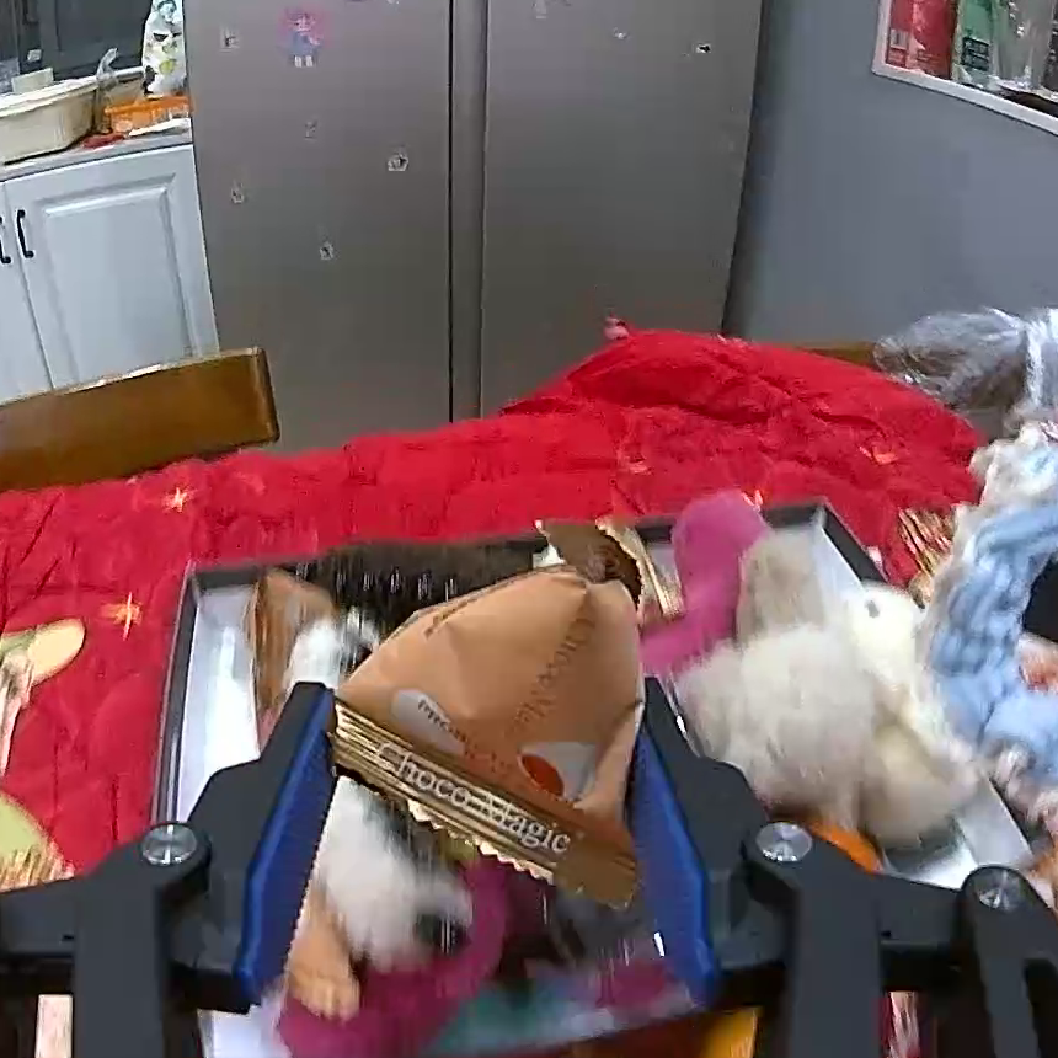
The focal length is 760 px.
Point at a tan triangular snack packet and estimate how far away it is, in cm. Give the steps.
Position in the image: (493, 714)
Edges: (334, 727), (635, 737)
Size in pixels = sqrt((635 - 334)**2 + (737 - 727)**2) = 301 px
True size ~ 4.4 cm
Distance = focal length * true size / size in pixels = 760 * 4.4 / 301 = 11.1 cm
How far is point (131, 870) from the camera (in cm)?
7.0
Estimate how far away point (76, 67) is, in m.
1.43
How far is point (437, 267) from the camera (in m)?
1.17
